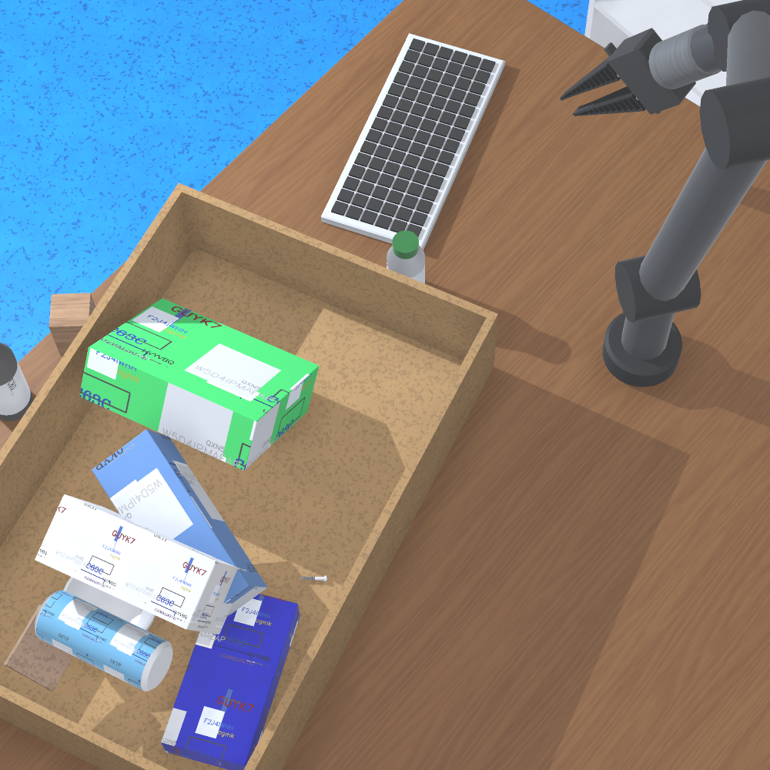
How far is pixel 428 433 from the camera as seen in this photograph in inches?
67.33

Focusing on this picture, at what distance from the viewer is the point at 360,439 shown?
183.9 centimetres

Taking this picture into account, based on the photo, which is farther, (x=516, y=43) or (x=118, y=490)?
(x=516, y=43)

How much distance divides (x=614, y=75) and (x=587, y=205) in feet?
0.69

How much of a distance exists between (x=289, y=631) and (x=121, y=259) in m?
1.50

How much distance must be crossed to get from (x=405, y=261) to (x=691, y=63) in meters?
0.38

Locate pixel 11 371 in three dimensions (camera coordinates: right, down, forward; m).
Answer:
(-0.407, -0.015, 1.785)

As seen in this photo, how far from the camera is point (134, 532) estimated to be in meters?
1.59

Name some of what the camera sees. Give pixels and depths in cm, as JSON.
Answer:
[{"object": "box", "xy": [199, 382], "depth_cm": 172.8}, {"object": "can", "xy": [103, 640], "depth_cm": 159.5}]

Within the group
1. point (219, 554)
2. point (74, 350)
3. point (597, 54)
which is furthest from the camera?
point (597, 54)

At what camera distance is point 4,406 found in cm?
183.0

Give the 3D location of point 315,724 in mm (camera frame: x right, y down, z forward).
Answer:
(-72, 351, 1690)

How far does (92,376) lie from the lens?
5.730 ft

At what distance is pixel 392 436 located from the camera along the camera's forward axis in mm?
1840

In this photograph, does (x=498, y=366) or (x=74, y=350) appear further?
(x=498, y=366)

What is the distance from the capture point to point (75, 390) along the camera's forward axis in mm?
1806

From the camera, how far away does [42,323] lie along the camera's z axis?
3.00 meters

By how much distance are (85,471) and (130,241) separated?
1.31 m
